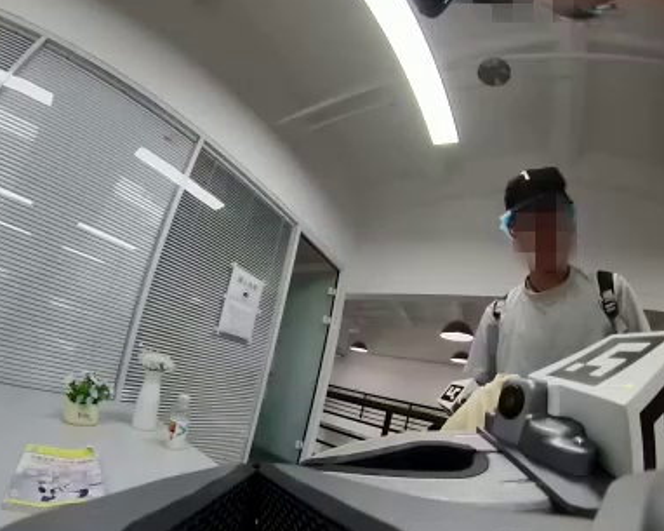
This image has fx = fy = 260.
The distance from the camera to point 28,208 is 0.70 meters.
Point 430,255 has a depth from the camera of 2.95 meters.
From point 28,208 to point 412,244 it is 3.24 meters.
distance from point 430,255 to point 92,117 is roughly 3.05 meters
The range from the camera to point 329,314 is 3.05 meters.
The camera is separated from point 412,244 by 3.09 meters.
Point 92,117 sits 0.99 meters from the camera.
